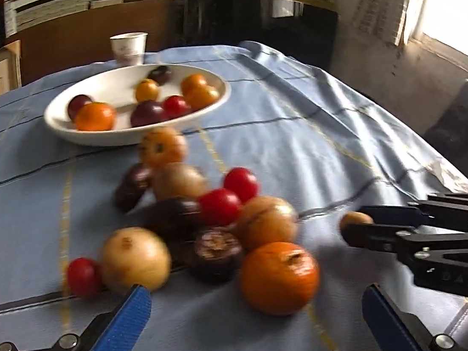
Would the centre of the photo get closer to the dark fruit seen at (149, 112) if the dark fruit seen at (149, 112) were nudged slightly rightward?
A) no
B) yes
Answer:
B
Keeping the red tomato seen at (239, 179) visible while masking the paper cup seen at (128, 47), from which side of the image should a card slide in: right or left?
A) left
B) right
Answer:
A
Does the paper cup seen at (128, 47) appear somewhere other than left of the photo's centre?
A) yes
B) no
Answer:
B
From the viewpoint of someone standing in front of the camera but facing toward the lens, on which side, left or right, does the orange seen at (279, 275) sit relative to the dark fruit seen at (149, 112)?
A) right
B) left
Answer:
B
